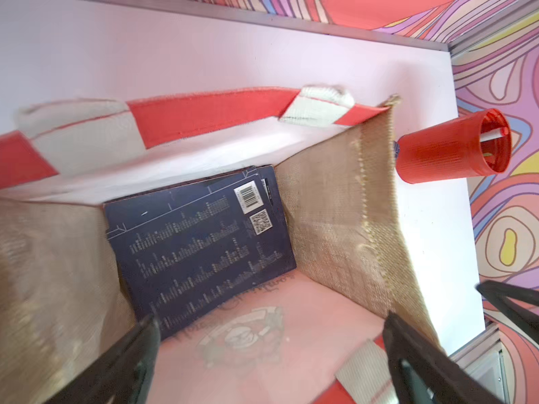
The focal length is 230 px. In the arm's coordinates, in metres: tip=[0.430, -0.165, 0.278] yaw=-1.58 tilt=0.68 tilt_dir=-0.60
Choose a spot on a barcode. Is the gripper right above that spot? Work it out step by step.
Barcode: at (246, 192)
Spot straight below the gripper: (201, 256)
Error right in the image ≈ 0.056 m
Error up in the image ≈ 0.077 m
Image right, in the arm's axes = (cos(yaw), sin(yaw)) = (cos(-1.58), sin(-1.58)) = (-0.009, -1.000)
Image up, in the arm's axes = (-sin(yaw), cos(yaw)) = (1.000, -0.009)
Move = error right * image right + error up * image up = 0.056 * (-0.009, -1.000) + 0.077 * (1.000, -0.009) = (0.076, -0.057) m
Target = tip + move = (0.430, -0.165) + (0.076, -0.057) = (0.506, -0.222) m
Length of the move = sqrt(0.076^2 + (-0.057)^2) = 0.095 m
Lined up (within 0.02 m)? 0.095 >= 0.02, so no
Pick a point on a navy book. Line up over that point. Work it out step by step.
Navy book: at (199, 239)
Spot straight below the gripper: (201, 256)
Error right in the image ≈ -0.002 m
Error up in the image ≈ 0.020 m
Image right, in the arm's axes = (cos(yaw), sin(yaw)) = (cos(-1.58), sin(-1.58)) = (-0.009, -1.000)
Image up, in the arm's axes = (-sin(yaw), cos(yaw)) = (1.000, -0.009)
Move = error right * image right + error up * image up = -0.002 * (-0.009, -1.000) + 0.020 * (1.000, -0.009) = (0.020, 0.002) m
Target = tip + move = (0.430, -0.165) + (0.020, 0.002) = (0.450, -0.163) m
Length of the move = sqrt(0.020^2 + 0.002^2) = 0.02010 m
Lined up before the move (within 0.02 m)? 0.02010 >= 0.02, so no
